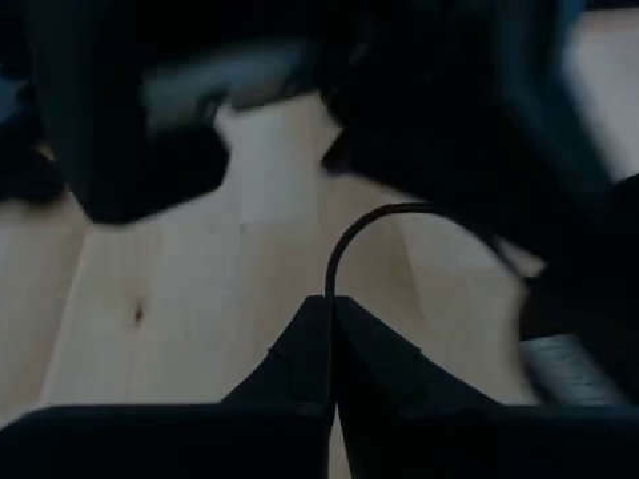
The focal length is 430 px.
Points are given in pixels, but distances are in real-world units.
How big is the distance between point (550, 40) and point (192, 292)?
0.171 m

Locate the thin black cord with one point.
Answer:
[372,220]

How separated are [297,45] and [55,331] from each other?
0.181 meters

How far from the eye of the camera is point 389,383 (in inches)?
2.55

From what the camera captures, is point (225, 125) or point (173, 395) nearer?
point (173, 395)

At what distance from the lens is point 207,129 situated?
9.0 cm

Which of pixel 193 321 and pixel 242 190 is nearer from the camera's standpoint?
pixel 193 321

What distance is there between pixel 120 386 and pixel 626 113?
31.8 cm

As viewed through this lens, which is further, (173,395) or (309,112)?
(309,112)

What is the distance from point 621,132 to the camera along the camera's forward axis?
26.4cm

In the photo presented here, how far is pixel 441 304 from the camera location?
7.90 inches

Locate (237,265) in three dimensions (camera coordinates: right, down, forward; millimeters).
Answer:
(-41, 13, 213)

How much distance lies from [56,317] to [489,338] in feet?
0.650

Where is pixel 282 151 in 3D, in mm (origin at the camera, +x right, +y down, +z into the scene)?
(-22, -53, 259)

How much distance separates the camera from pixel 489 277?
0.684 ft

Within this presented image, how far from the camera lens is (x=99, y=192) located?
0.231 ft

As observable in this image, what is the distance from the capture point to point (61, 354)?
7.31 inches

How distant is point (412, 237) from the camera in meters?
0.222
